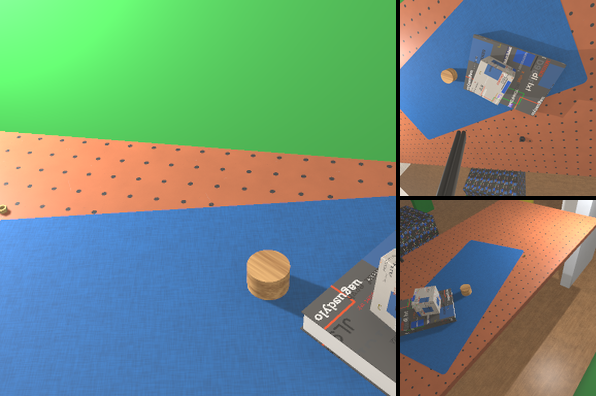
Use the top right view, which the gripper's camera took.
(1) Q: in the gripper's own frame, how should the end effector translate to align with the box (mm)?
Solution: right: 35 and up: 12
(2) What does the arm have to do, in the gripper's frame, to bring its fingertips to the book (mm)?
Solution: right: 118, up: 7 and forward: 178
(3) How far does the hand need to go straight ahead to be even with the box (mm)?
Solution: 133
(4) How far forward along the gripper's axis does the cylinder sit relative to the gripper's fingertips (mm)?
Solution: 231
